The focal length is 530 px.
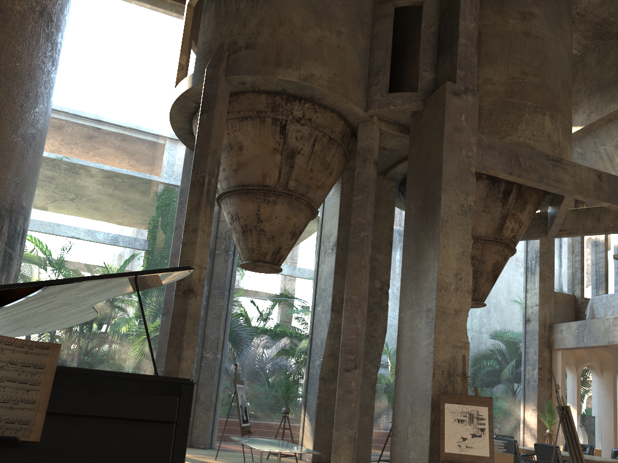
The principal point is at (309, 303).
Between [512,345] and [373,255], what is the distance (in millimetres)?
46617

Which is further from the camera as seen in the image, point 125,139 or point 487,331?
point 487,331

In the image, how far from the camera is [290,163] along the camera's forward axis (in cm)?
937

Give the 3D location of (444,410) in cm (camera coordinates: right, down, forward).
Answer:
(185, 147, 724)

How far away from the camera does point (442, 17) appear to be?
367 inches

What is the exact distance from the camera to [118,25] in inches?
1014

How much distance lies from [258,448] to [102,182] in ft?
143

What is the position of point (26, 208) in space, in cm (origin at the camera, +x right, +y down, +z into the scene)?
(-419, -141, 787)

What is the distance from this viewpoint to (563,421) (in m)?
8.06

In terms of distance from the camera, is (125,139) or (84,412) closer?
(84,412)

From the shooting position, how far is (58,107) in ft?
140

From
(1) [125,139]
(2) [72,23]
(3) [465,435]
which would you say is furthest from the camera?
(1) [125,139]

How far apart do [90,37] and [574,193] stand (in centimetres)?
2369

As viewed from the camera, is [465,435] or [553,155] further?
[553,155]

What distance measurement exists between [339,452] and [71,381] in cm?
769

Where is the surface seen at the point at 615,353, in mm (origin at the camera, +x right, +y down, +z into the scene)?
(9008, 1482, 15568)

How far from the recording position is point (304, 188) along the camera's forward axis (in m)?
9.66

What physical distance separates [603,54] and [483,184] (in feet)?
23.7

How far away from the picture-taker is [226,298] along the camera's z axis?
12388mm

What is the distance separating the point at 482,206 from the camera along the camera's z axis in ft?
35.5

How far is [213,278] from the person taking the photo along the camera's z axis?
40.9ft

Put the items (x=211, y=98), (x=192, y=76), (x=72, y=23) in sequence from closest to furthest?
1. (x=211, y=98)
2. (x=192, y=76)
3. (x=72, y=23)

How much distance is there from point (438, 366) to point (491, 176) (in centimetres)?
490
